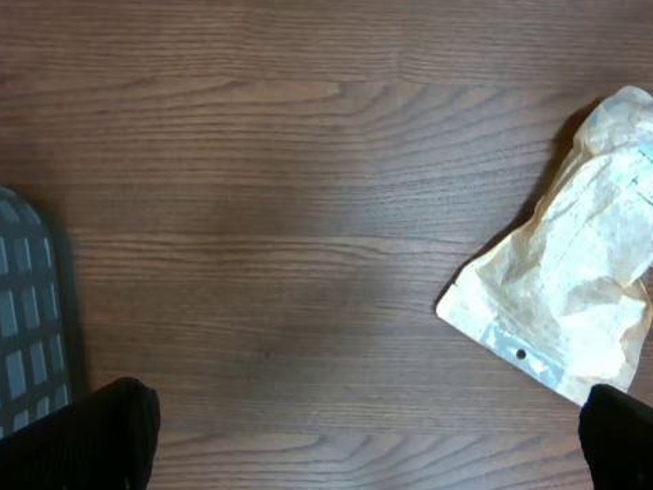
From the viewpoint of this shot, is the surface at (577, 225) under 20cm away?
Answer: no
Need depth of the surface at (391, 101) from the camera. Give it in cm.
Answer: I'd say 35.5cm.
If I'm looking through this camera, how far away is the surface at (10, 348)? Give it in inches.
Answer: Maybe 11.1in.
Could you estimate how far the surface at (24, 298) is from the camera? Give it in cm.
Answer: About 30.2cm.
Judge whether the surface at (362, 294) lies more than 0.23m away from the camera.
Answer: yes
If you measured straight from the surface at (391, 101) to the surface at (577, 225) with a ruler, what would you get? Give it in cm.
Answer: Close to 17.0cm.
